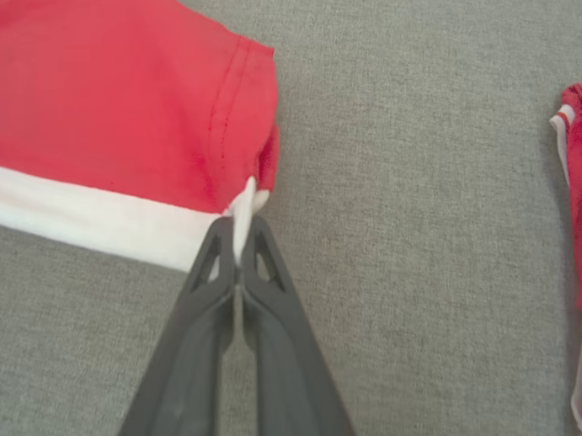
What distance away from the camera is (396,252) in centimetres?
18.7

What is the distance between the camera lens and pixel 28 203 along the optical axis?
0.580ft

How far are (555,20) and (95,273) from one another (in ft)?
0.967

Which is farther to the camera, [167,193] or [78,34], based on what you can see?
[78,34]

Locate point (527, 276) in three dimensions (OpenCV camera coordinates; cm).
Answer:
(10.3, 2.5, 18.7)

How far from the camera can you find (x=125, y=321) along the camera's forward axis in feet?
0.555

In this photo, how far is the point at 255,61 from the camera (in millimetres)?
205

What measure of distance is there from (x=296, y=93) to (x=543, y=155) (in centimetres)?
12.7

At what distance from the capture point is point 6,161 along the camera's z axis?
181 millimetres

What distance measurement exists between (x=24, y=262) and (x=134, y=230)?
2.17 inches

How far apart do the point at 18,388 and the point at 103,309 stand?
0.153 feet

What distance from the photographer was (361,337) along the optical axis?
173mm

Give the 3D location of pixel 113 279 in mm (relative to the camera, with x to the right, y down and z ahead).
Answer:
(-78, 27, 175)

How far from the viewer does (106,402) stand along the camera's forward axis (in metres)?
0.160

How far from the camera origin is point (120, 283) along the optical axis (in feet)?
0.572

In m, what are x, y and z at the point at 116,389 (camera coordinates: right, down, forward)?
(-0.071, 0.070, 0.161)

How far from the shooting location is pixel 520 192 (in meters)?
0.203

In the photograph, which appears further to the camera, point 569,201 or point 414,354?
point 569,201

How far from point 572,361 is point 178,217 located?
0.571 feet

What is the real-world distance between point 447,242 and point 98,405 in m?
0.165

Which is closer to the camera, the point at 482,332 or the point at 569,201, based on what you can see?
the point at 482,332
